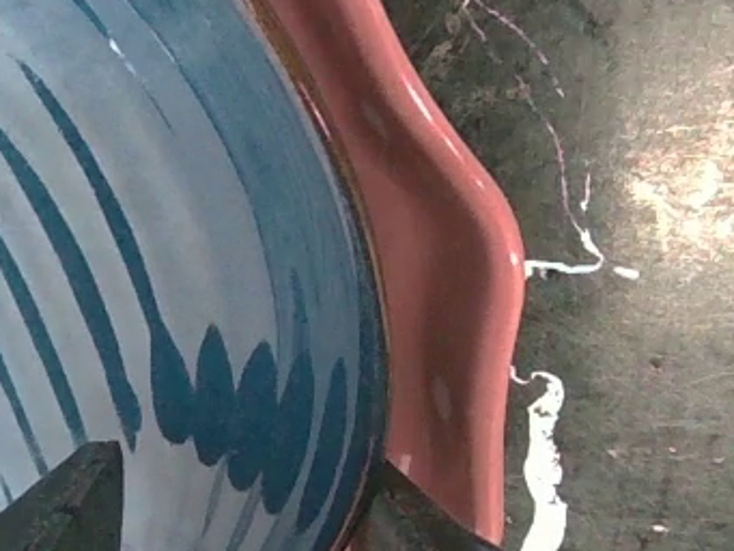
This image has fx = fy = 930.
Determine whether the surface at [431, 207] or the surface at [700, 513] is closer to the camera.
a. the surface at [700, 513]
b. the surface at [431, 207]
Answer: b.
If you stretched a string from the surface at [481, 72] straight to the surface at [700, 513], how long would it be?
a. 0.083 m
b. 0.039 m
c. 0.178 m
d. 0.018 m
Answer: a.
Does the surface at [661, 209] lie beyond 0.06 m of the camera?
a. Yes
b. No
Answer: a.
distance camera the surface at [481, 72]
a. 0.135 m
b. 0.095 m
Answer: a.
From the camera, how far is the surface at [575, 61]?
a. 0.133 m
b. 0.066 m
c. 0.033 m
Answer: a.
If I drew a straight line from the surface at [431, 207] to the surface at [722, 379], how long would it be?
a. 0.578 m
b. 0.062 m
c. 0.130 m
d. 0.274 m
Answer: b.
